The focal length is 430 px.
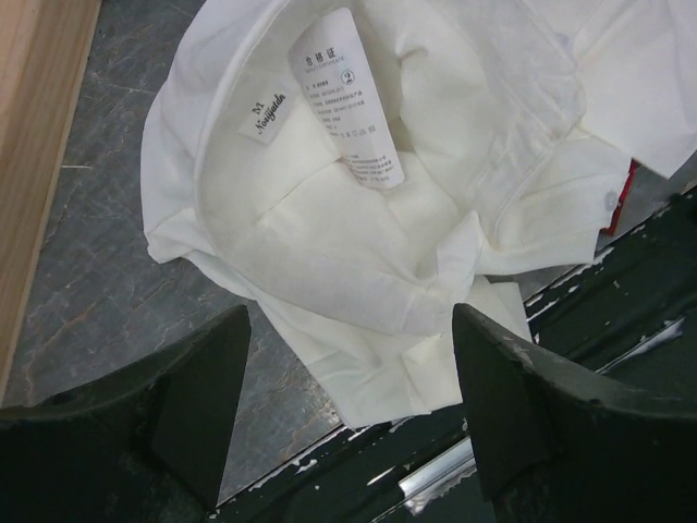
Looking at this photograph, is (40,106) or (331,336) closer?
(331,336)

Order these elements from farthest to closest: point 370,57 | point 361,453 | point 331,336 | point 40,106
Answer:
point 40,106, point 361,453, point 331,336, point 370,57

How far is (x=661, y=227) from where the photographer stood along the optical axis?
27.6cm

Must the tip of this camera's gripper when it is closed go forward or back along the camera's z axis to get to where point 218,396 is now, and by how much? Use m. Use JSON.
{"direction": "back", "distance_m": 0.034}

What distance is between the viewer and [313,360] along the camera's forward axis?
29.2 cm

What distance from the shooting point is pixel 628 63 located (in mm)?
221

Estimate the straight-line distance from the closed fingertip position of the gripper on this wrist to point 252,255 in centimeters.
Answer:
8.7

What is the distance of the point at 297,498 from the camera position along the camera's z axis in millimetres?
282

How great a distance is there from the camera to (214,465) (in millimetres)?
111

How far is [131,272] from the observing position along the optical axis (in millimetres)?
336

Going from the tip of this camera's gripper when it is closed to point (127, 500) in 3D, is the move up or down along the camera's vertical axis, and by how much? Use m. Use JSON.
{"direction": "down", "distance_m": 0.022}

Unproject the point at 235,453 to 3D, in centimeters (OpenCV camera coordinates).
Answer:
(-8.4, 13.5, 29.5)

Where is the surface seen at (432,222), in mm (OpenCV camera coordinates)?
(44, -21, 241)

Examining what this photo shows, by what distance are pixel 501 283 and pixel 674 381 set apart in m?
0.116

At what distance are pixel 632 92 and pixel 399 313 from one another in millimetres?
173

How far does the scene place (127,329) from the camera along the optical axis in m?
0.328

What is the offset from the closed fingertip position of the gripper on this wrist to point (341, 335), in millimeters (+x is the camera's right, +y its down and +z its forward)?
(-6, 26, 109)

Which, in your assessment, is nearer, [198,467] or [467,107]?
[198,467]

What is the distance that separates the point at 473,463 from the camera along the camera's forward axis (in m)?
0.267

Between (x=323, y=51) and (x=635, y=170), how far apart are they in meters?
0.222

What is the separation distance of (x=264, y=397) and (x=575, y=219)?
0.229m

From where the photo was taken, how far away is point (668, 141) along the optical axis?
232mm

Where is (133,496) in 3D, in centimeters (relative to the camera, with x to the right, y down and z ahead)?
(-3.8, 4.0, 7.2)

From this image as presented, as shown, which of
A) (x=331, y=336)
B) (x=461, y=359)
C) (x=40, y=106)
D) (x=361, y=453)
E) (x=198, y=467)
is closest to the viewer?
(x=198, y=467)

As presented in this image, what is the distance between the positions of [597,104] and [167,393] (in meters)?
0.252

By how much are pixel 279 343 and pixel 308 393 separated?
0.134 ft

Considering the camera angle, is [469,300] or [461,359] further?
[469,300]
